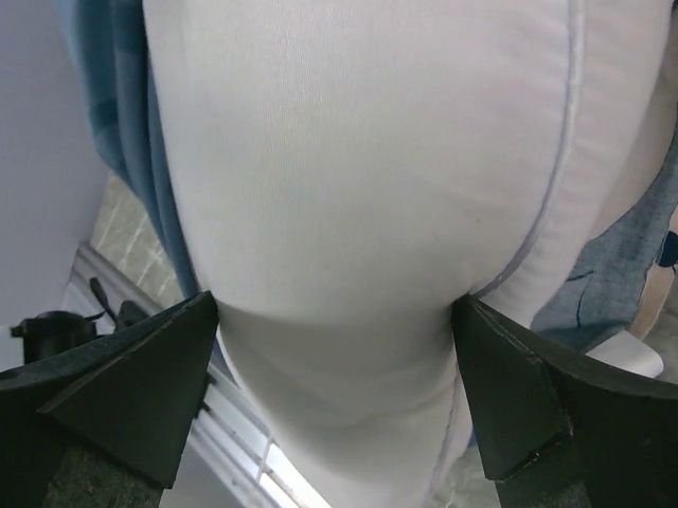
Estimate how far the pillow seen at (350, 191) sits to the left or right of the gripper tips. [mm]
6 mm right.
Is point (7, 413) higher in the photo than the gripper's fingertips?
No.
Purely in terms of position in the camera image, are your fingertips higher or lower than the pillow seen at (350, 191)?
Lower.
